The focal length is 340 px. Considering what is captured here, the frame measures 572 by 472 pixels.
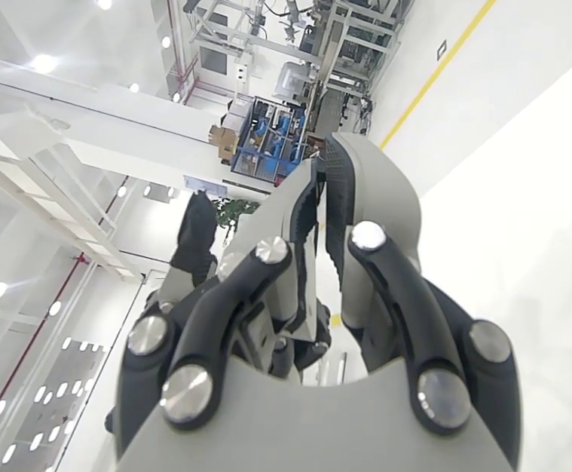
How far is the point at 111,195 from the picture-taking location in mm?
9324

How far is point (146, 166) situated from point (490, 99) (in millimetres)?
5763

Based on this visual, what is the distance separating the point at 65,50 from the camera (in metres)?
6.985

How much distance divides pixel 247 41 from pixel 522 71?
3.657 meters

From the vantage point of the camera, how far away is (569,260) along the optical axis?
273 mm

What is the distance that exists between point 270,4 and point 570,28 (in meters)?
4.079

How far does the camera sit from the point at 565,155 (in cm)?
28.5

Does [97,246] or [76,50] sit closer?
[76,50]

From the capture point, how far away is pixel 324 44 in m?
3.800

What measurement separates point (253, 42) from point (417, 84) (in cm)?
255.7

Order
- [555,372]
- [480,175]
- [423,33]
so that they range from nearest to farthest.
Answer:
[555,372], [480,175], [423,33]

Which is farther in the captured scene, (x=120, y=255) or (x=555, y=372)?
(x=120, y=255)

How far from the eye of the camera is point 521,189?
0.337m

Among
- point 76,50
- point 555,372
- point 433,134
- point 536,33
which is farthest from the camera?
point 76,50

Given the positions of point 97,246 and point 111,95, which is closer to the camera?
point 111,95

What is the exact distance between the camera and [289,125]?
566.1 centimetres

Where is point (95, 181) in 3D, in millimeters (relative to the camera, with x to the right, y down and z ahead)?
(-4694, -1475, 8728)

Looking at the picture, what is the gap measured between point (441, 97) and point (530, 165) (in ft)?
6.752

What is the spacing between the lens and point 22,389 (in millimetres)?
8290

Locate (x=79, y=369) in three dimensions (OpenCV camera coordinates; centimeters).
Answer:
(-433.2, 263.8, 855.4)

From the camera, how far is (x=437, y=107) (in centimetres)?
204.5

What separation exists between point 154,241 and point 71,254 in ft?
7.208

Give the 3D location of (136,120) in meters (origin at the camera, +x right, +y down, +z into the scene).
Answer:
(-2.685, -2.137, 6.014)
